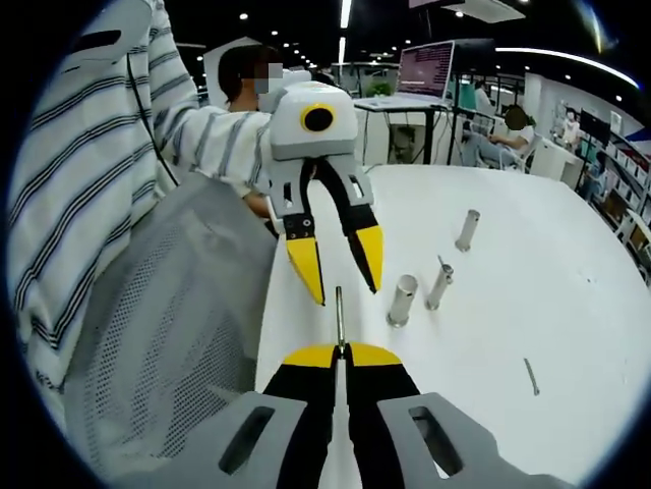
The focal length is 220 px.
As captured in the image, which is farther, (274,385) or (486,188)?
(486,188)

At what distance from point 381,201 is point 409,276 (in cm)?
25.4

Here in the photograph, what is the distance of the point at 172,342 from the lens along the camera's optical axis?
155 millimetres

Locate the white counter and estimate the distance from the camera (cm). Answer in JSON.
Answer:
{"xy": [510, 305], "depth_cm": 20.9}

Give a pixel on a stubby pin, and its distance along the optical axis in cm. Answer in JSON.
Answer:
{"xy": [403, 301], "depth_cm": 18.4}

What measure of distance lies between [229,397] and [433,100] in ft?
2.77

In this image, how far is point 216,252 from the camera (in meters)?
0.24

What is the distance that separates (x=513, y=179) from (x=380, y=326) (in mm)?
664

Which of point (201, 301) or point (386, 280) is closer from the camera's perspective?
point (201, 301)

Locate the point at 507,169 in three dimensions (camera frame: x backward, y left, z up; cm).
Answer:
(-145.6, -161.0, 73.7)

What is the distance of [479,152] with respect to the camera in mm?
1546

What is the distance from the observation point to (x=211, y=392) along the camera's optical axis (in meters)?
0.16

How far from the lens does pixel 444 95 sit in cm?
46.9

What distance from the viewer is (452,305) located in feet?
0.74

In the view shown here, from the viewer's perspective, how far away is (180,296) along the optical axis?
7.23 inches

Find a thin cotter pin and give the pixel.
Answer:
(339,320)

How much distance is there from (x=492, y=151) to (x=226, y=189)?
7.065 ft

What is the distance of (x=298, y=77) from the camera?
0.15m

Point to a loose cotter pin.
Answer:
(531,377)

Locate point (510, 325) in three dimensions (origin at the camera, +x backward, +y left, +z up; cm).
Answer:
(-18.9, -21.5, -9.6)
